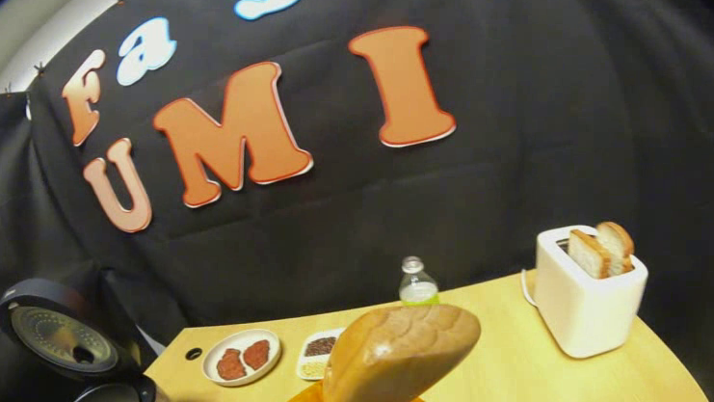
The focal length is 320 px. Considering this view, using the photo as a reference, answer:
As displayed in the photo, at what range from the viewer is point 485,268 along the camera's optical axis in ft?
2.331

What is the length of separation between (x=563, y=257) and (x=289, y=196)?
22.74 inches

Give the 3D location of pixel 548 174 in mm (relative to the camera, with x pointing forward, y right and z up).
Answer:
(628, 451, 87)

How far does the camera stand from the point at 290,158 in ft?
2.209

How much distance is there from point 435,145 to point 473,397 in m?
0.553

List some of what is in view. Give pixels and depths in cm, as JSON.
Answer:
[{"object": "wooden spoon", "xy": [395, 362], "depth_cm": 6.6}]

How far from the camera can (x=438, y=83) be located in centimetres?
60.8

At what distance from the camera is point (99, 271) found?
0.858 meters

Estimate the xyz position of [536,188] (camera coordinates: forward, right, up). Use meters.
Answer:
(0.642, 0.422, 0.046)

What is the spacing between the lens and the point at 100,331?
0.303 meters

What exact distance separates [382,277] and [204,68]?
0.727 metres

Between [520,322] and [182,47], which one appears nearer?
[520,322]

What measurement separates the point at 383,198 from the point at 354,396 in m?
0.626

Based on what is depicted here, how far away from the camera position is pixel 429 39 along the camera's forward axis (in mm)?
581

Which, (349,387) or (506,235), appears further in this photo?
(506,235)

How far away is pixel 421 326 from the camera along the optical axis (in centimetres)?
7.3

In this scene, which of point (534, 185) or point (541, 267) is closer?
point (541, 267)

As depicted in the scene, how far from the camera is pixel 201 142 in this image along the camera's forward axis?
0.662 metres
